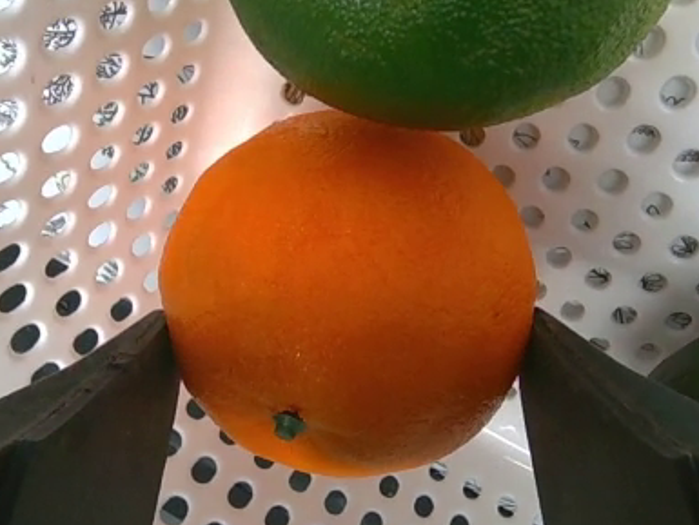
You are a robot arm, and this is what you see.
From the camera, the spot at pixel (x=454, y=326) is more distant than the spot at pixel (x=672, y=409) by 3 centimeters.
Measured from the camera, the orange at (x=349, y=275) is 12 centimeters away.
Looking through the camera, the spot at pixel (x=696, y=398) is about 14 centimeters away.
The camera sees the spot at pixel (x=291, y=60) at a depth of 11 centimeters.
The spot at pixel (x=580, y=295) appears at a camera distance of 17 centimeters.
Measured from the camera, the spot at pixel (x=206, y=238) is 13 centimeters away.
